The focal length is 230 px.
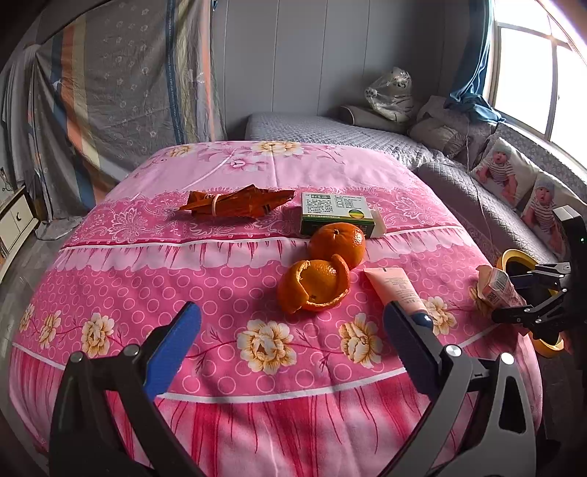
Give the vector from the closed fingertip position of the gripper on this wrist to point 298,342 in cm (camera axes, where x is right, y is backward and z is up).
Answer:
(0.4, -4.2, -5.1)

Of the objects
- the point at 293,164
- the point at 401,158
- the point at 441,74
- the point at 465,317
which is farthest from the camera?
the point at 441,74

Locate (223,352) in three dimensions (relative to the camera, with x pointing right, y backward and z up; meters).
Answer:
(-0.056, -0.160, -0.092)

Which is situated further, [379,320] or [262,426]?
[379,320]

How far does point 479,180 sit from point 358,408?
146.3 centimetres

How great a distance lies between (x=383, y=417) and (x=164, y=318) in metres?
0.202

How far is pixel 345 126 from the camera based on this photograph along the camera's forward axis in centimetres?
151.0

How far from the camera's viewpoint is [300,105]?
1704 mm

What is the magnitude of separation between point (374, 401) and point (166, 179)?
18.50 inches

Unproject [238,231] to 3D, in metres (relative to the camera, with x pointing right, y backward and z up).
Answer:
(-0.070, -0.283, 0.008)

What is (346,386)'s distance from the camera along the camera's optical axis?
0.141 meters

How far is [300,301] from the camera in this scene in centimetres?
18.3

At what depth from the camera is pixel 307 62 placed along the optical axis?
4.777ft

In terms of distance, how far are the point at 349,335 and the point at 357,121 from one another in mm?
1785

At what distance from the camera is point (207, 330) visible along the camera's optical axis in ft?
0.570

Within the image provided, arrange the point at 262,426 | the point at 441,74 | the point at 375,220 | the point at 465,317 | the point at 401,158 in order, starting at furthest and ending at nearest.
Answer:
the point at 441,74 > the point at 401,158 > the point at 375,220 > the point at 465,317 > the point at 262,426

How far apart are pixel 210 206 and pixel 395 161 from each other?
0.476 metres

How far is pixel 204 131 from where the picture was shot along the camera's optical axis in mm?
1213

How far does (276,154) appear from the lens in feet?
1.637

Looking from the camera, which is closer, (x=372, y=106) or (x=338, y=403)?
(x=338, y=403)

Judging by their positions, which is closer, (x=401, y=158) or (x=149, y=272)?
(x=149, y=272)

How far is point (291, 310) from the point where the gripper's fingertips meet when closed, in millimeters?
63

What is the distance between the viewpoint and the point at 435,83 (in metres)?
1.624

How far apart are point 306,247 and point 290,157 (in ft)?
0.966

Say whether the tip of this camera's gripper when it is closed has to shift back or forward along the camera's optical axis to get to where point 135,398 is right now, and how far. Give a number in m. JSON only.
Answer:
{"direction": "back", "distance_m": 0.090}

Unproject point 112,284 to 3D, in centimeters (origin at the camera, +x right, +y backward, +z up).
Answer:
(-20.5, -19.1, -5.2)

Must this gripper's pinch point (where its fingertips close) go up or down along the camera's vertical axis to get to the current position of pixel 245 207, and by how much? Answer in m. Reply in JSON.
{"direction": "up", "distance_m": 0.075}
